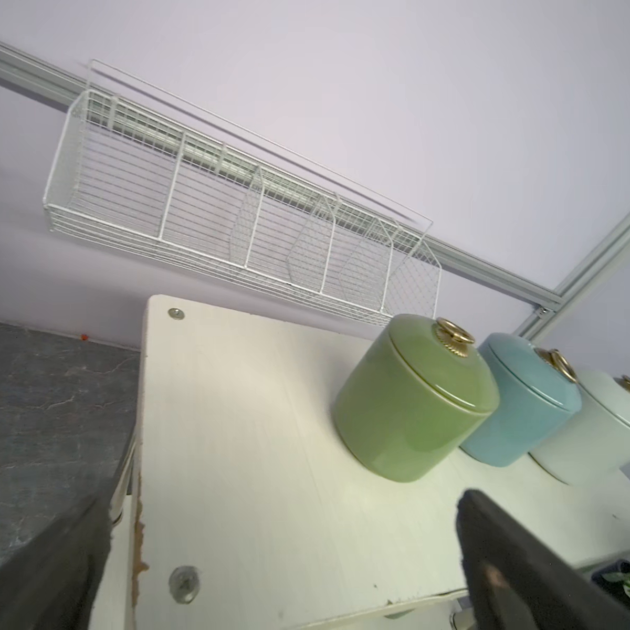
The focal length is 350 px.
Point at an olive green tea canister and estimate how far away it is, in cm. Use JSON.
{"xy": [420, 392], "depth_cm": 19.8}
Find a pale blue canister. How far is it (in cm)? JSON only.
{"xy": [535, 377], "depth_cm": 25.1}
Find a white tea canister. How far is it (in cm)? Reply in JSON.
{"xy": [616, 429], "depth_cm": 27.3}
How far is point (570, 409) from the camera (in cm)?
24.9
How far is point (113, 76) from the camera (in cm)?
44.4
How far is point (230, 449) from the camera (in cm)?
19.7
